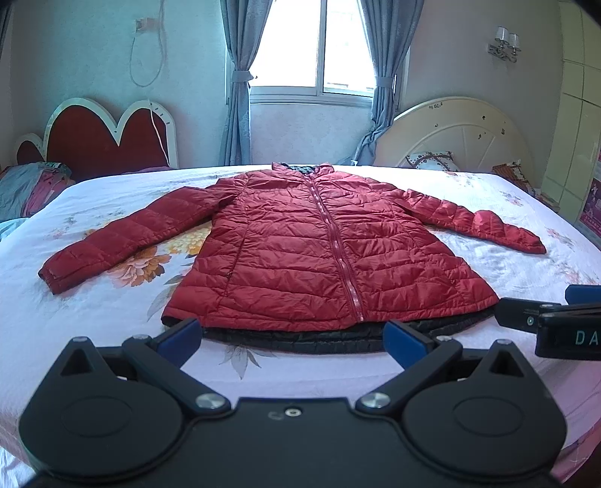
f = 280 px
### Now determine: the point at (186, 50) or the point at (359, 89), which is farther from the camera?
The point at (359, 89)

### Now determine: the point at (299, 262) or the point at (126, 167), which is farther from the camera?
The point at (126, 167)

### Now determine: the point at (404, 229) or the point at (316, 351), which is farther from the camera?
The point at (404, 229)

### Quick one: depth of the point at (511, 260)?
51.3 centimetres

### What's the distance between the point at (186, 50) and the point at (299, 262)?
156.4 centimetres

